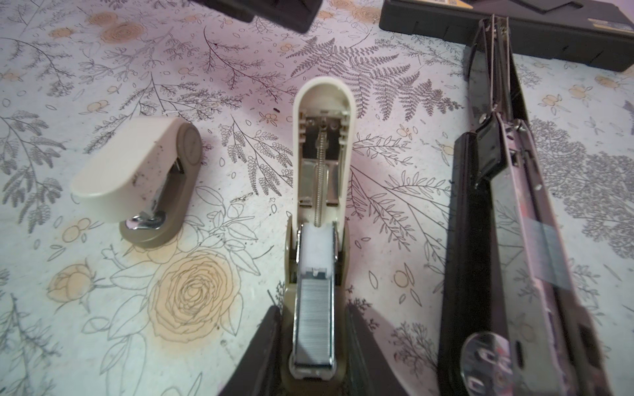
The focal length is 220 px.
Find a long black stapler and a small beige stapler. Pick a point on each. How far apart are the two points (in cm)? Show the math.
Long black stapler: pixel (520, 341), depth ≈ 7.5 cm
Small beige stapler: pixel (133, 186), depth ≈ 9.1 cm
Difference across the image ≈ 15.2 cm
Depth difference = 9.1 − 7.5 = 1.6 cm
Total distance = √(difference across the image² + depth difference²) = √(15.2² + 1.6²) = 15.3 cm
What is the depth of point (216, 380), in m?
0.089
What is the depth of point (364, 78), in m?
0.198
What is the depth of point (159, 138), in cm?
10.7
